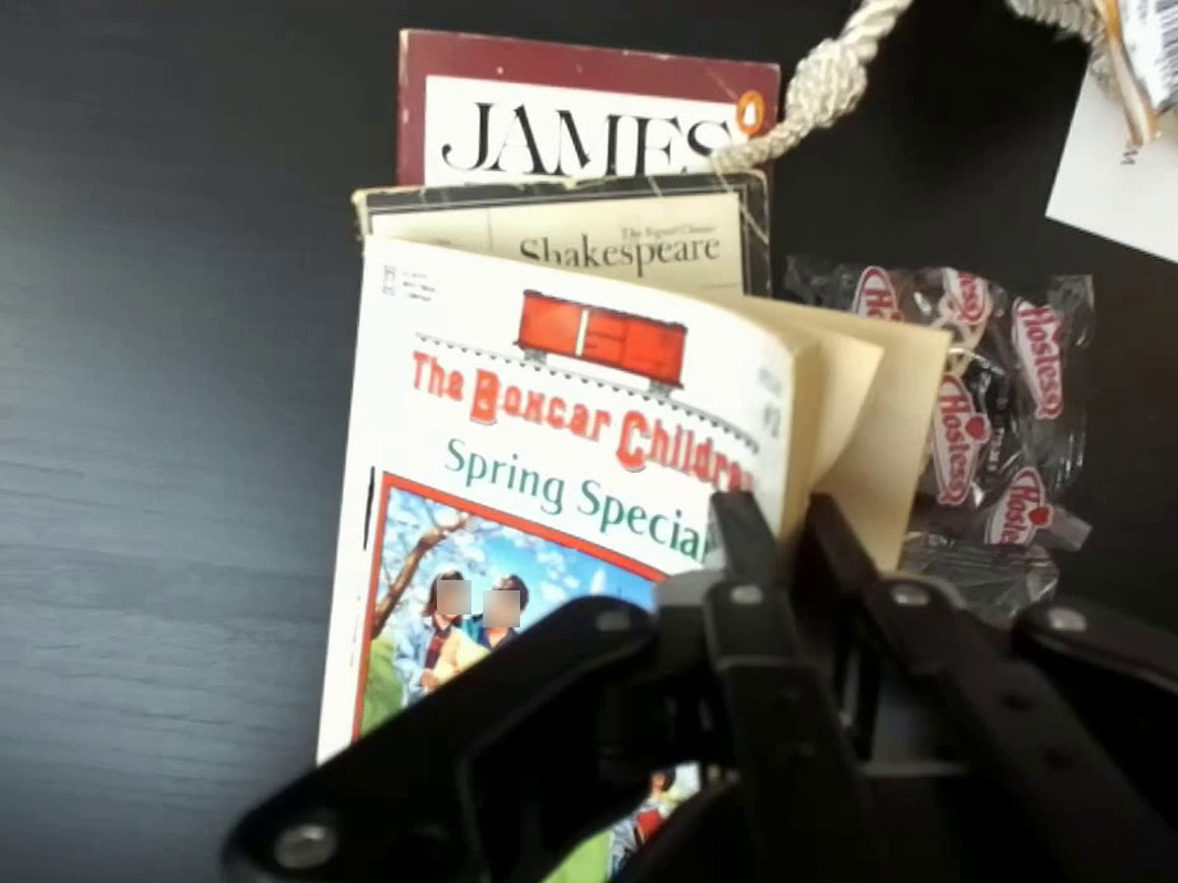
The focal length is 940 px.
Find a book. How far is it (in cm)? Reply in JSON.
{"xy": [520, 106], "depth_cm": 25.6}
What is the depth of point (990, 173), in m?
0.297
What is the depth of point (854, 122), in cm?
28.8
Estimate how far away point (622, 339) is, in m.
0.182
